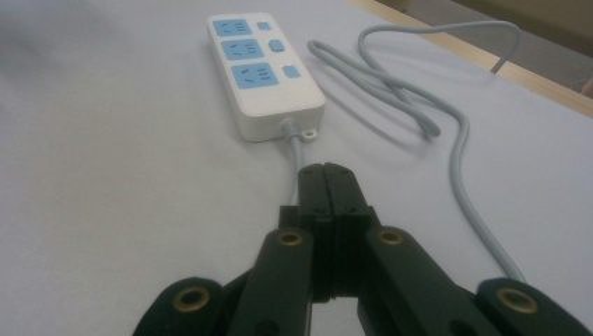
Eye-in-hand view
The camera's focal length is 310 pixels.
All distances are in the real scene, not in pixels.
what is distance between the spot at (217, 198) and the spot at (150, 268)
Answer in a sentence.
That's roughly 60 millimeters.
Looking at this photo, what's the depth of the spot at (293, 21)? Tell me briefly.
Maybe 385 millimeters.
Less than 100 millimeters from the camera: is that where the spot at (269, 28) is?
no
